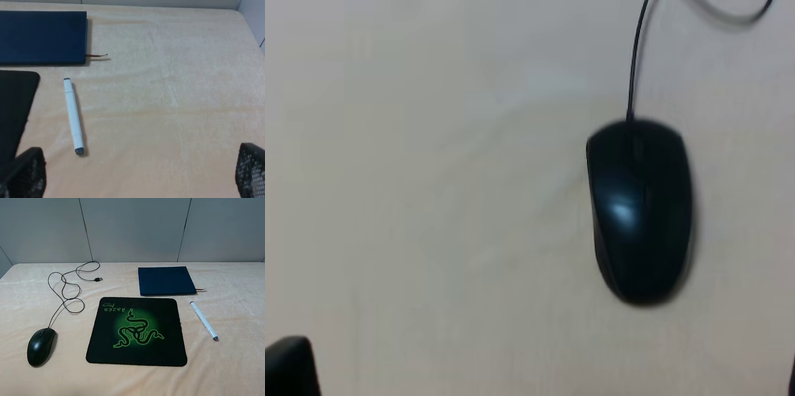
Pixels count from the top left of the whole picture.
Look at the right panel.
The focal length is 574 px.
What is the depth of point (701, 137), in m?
0.360
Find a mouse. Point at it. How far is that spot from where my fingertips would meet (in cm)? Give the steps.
Where the fingertips would meet: at (547, 370), depth ≈ 12.4 cm
Mouse: at (640, 208), depth ≈ 32.4 cm
Ahead = object depth - fingertip depth = 32.4 - 12.4 = 20.0 cm
Right of the fingertips ≈ 5.8 cm
Down from the fingertips ≈ -4.3 cm
Distance = √(ahead² + right² + down²) = √(20.0² + 5.8² + (-4.3)²) = 21.3 cm
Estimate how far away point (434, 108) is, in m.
0.364
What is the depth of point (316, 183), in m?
0.358
